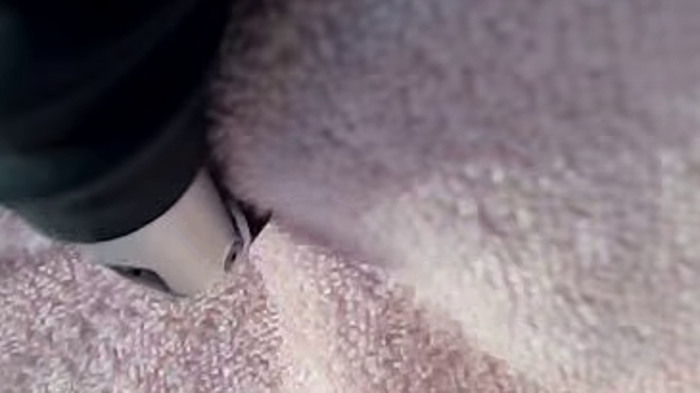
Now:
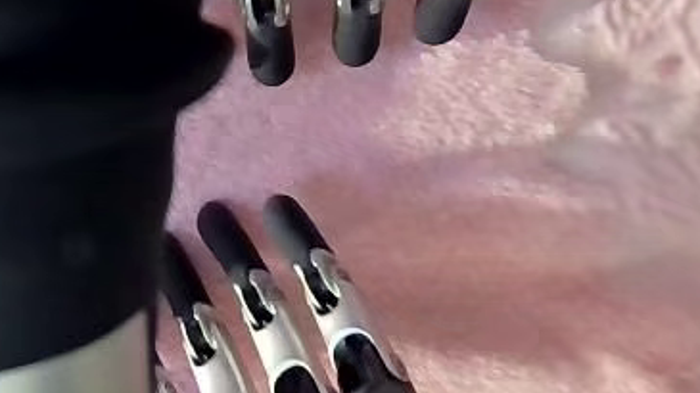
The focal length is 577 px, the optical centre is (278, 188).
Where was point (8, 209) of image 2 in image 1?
on the gripper
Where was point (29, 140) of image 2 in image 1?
on the gripper
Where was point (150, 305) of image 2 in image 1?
on the gripper
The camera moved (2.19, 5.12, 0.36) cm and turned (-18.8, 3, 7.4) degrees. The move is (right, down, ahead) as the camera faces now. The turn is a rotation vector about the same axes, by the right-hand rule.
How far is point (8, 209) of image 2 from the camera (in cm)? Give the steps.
Same point in image 1: it moves with the camera, so can't triangulate
Depth ≈ 5.5 cm
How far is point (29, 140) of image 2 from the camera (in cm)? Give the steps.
Same point in image 1: it moves with the camera, so can't triangulate
Depth ≈ 5.2 cm
